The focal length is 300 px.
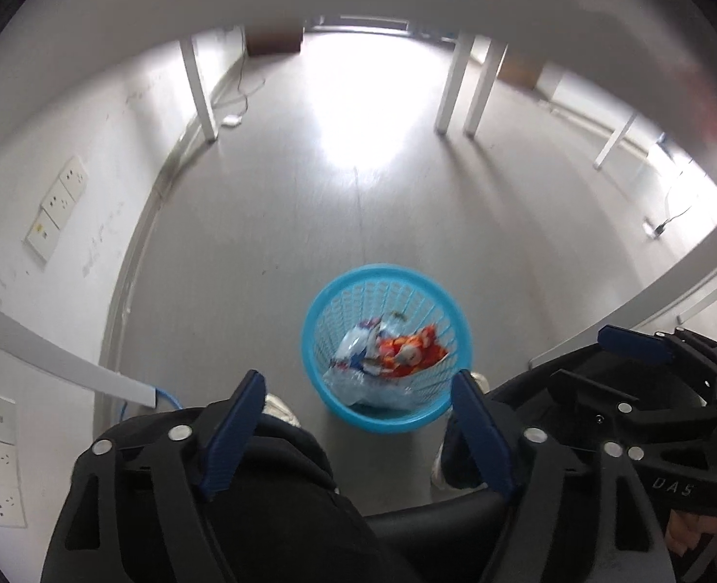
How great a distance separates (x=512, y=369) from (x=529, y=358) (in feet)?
0.23

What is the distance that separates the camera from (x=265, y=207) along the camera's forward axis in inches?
34.17

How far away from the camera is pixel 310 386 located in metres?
0.63

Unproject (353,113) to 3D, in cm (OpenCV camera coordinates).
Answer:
(-2.1, -81.1, 118.6)

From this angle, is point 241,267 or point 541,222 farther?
point 541,222

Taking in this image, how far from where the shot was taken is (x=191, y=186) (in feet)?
2.96

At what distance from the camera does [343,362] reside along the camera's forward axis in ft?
1.63

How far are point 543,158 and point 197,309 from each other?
1.62 meters

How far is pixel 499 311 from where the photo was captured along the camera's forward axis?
757 mm

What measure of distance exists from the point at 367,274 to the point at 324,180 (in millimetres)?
575

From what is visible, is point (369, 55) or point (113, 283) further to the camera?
point (369, 55)

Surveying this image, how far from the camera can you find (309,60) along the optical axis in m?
1.57

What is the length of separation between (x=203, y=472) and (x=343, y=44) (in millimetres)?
2749

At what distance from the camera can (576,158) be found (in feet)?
4.22

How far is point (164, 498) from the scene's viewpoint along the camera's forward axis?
0.157ft

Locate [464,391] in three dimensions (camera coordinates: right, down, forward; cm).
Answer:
(4.0, 3.8, 10.4)

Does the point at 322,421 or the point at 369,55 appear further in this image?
the point at 369,55
